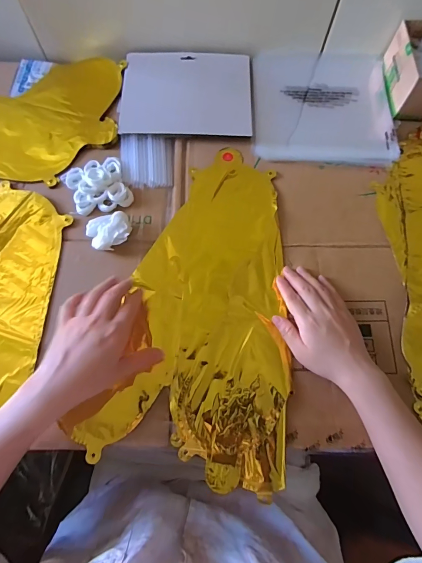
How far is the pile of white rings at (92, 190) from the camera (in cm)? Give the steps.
Edge pixels: (64, 184), (119, 161)
Physical size ≈ 8.1 cm
Size in the image = sqrt((119 - 64)^2 + (184 - 161)^2) = 60 px
Focal length ≈ 340 px
Depth = focal length * physical size / size in the image = 340 * 8.1 / 60 = 45.9 cm
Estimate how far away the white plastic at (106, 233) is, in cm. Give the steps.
Edge pixels: (86, 235), (129, 220)
Physical size ≈ 6.0 cm
Size in the image = sqrt((129 - 86)^2 + (235 - 220)^2) = 46 px
Depth = focal length * physical size / size in the image = 340 * 6.0 / 46 = 44.3 cm
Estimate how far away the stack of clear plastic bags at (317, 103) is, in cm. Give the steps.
Edge pixels: (253, 111), (390, 111)
Physical size ≈ 21.6 cm
Size in the image = 390 - 253 = 137 px
Depth = focal length * physical size / size in the image = 340 * 21.6 / 137 = 53.6 cm
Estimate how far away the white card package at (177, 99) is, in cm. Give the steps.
Edge pixels: (121, 92), (251, 95)
Physical size ≈ 19.8 cm
Size in the image = sqrt((251 - 121)^2 + (95 - 92)^2) = 130 px
Depth = focal length * physical size / size in the image = 340 * 19.8 / 130 = 51.8 cm
